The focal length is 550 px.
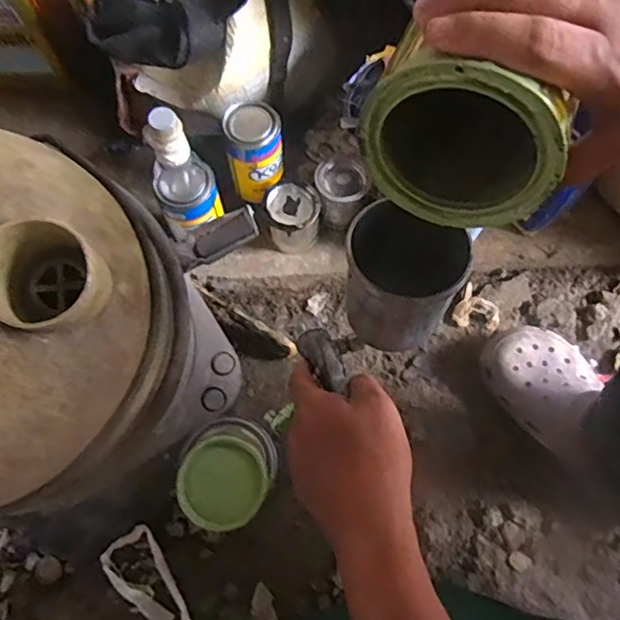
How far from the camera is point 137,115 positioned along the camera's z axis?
31.86 inches

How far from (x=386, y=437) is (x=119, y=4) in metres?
0.59

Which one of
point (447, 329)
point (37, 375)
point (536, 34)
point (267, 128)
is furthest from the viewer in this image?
point (447, 329)

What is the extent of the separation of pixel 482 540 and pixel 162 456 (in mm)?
417

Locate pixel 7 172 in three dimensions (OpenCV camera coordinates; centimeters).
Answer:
(-18.5, -8.4, 33.8)

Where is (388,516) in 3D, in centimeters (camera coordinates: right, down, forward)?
(4.8, 12.5, 33.6)

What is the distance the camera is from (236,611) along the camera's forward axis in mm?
654

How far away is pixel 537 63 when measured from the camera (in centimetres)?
24.1

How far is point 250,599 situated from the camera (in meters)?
0.66

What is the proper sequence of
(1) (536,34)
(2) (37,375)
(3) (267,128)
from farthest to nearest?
(3) (267,128) > (2) (37,375) > (1) (536,34)

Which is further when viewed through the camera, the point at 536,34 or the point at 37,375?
the point at 37,375

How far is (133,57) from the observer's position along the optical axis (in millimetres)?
650

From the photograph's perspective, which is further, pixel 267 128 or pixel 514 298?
pixel 514 298

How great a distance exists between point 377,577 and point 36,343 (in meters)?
0.24

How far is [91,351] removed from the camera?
1.124 ft

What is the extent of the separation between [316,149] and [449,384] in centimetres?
38.9

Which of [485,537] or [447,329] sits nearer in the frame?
[485,537]

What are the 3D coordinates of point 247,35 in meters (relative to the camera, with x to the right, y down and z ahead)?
(-0.076, -0.335, 0.675)

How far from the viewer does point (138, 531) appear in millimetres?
667

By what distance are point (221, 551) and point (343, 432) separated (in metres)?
0.40

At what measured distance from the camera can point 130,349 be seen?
1.209 feet

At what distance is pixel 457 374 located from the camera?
0.76m

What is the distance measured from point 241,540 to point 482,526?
0.30 m
